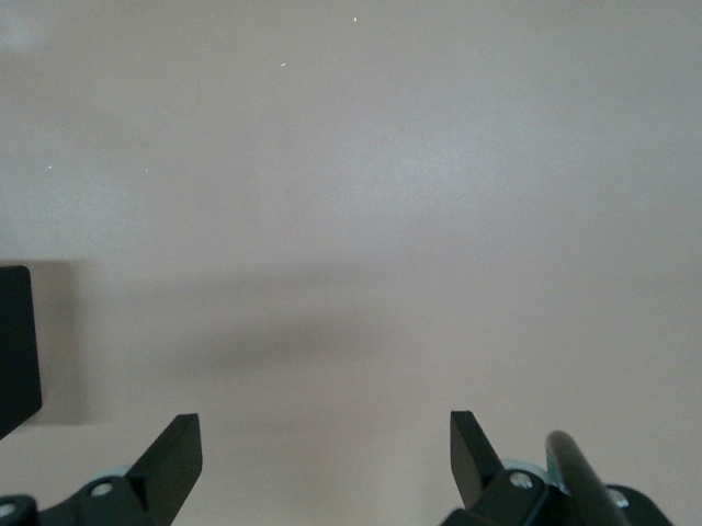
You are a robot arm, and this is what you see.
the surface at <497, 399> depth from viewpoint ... 0.622m
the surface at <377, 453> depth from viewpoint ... 0.636m
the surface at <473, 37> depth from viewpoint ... 0.559m
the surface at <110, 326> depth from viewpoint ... 0.620m
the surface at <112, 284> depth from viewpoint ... 0.612m
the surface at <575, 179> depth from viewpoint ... 0.580m
